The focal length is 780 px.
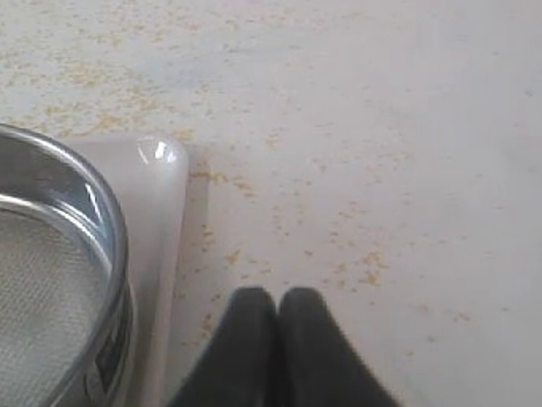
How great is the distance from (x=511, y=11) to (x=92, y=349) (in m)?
0.342

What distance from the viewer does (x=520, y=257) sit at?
0.331m

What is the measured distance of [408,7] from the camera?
1.628 ft

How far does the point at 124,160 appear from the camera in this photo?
1.318 feet

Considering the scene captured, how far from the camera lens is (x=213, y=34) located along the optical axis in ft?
1.638

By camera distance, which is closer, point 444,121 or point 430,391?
point 430,391

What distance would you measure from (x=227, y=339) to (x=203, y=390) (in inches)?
0.47

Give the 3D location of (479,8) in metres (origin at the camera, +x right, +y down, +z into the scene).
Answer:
(0.131, -0.122, 0.484)

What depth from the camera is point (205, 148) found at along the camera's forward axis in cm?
41.0

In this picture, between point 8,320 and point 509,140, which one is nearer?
point 8,320

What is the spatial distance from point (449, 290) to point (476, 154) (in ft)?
0.291

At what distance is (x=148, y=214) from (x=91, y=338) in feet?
0.386

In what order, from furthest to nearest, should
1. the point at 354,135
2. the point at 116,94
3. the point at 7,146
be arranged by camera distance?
the point at 116,94 > the point at 354,135 > the point at 7,146

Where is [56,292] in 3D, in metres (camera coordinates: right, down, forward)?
(-0.090, 0.037, 0.330)

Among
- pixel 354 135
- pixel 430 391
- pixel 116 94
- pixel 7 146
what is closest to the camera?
pixel 430 391

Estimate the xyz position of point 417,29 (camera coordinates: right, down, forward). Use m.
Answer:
(0.090, -0.107, 0.474)

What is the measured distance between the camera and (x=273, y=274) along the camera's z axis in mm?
339

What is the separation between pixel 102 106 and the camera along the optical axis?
1.475 feet

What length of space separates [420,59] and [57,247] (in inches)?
9.13

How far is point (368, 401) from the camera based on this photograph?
8.6cm

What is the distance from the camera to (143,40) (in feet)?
1.649

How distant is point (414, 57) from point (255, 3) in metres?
0.130

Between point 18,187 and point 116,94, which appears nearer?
point 18,187
